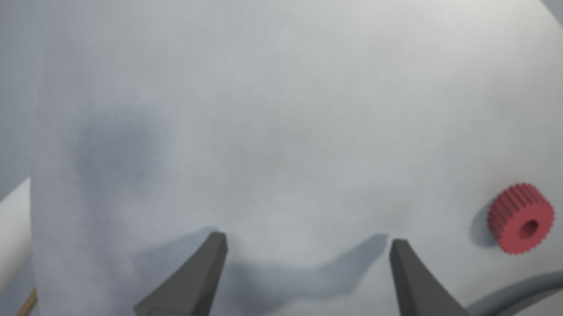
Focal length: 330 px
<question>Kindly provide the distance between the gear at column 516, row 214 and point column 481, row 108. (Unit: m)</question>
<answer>About 0.048 meters.</answer>
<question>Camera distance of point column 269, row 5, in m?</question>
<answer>About 0.101 meters.</answer>
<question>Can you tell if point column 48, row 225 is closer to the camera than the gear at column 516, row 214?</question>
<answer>No.</answer>
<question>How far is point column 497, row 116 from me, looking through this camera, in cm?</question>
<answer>About 10.8 centimeters.</answer>
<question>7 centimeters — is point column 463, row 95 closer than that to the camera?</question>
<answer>No.</answer>
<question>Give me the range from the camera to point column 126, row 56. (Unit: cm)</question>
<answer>About 11.3 centimeters.</answer>
